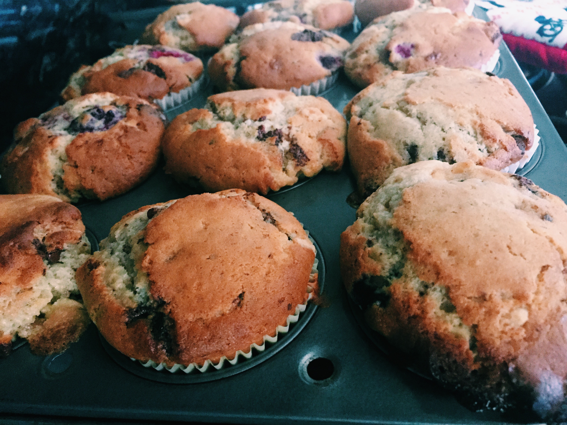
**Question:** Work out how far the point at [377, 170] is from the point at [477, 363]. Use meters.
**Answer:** 0.08

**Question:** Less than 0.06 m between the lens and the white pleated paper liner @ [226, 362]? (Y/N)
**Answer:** N.

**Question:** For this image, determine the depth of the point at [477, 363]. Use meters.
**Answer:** 0.13

